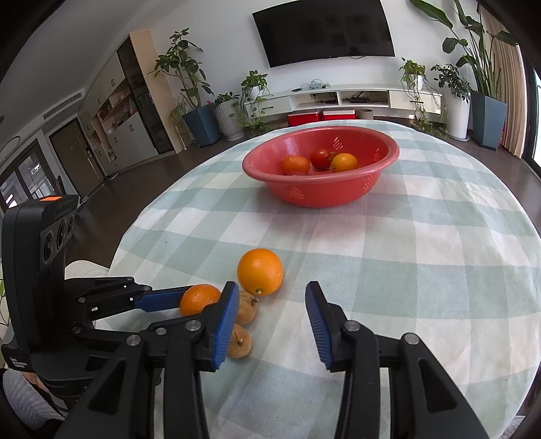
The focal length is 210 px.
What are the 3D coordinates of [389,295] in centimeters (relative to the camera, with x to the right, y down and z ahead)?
(9.3, 4.8, 14.0)

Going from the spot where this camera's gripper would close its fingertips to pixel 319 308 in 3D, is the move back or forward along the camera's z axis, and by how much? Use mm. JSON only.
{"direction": "back", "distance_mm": 37}

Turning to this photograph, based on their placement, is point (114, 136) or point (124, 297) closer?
point (124, 297)

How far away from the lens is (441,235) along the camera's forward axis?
0.158 m

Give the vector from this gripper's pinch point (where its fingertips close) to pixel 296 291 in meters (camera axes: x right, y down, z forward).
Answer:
(0.019, 0.011, 0.038)

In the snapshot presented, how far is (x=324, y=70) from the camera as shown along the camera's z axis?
1.595m

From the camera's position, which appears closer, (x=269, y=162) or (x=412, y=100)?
(x=269, y=162)

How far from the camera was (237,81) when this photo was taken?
1.938 metres

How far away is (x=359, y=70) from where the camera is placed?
1458 millimetres

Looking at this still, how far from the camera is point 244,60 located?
1720 mm

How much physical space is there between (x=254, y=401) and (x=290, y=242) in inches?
5.95

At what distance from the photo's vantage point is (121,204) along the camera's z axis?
2.110m

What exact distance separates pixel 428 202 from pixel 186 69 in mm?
2823

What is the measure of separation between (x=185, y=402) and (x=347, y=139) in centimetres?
34.1

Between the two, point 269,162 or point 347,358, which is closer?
point 347,358

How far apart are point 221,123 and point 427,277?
2553 mm

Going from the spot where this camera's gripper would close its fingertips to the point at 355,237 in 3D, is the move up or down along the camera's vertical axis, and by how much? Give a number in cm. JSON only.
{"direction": "up", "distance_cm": 3.4}

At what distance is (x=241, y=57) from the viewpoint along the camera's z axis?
170.3 cm

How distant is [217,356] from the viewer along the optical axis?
68mm

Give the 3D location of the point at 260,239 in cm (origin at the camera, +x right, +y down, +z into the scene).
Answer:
(-1.2, 0.5, 22.5)

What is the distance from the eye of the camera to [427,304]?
4.80 inches

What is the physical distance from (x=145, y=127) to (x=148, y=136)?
18.0 cm

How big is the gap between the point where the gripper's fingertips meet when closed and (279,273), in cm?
3.2

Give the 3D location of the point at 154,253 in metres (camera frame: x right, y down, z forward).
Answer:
(-0.163, 0.026, 0.255)

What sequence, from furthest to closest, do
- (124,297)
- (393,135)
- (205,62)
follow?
(205,62) > (393,135) > (124,297)

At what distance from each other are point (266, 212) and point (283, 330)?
0.498ft

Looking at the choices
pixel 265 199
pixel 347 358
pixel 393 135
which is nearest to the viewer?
pixel 347 358
